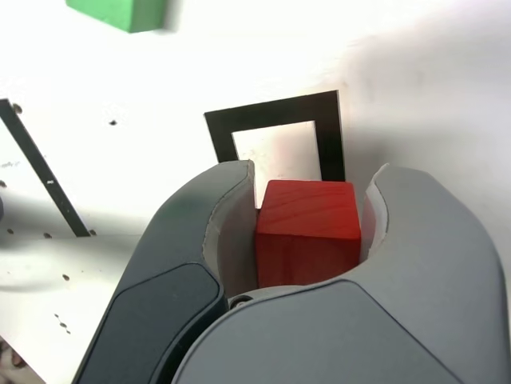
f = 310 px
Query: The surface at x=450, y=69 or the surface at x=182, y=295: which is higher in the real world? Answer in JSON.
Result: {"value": "surface at x=182, y=295"}
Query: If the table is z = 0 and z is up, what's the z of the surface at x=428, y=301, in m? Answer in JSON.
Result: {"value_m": 0.174}
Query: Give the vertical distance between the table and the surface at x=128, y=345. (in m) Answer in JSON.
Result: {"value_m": 0.188}
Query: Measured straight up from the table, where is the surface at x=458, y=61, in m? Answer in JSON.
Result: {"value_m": 0.000}
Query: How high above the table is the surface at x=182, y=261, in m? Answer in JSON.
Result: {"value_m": 0.166}
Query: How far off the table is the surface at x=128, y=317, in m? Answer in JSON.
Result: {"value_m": 0.182}
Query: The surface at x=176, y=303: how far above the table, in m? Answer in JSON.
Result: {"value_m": 0.178}
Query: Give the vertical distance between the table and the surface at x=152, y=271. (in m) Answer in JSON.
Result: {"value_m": 0.170}
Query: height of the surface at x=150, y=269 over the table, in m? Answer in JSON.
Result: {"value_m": 0.170}
